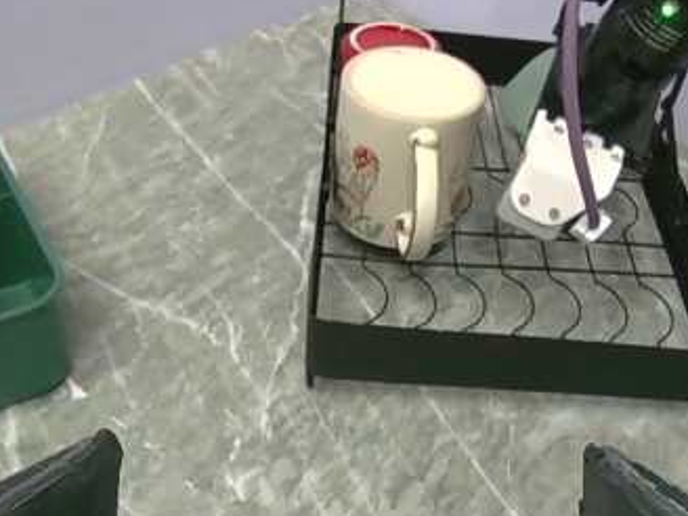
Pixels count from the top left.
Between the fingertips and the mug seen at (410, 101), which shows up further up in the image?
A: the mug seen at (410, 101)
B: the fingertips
A
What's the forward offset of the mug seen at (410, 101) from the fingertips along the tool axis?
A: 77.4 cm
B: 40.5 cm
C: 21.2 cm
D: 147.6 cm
B
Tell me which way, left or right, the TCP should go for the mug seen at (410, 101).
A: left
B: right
B
